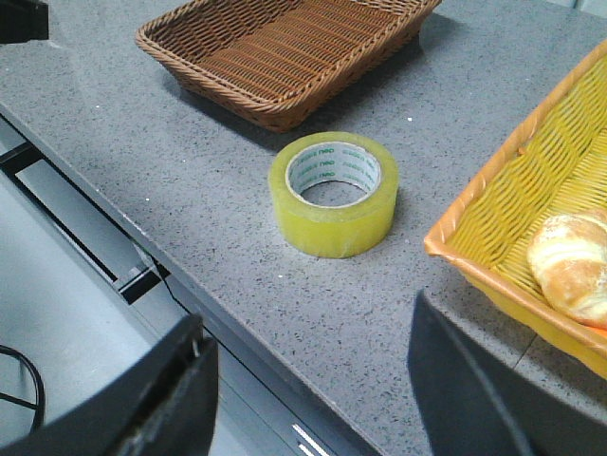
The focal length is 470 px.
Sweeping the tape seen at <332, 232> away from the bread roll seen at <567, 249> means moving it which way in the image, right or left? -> left
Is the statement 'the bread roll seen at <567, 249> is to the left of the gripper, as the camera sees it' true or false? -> false
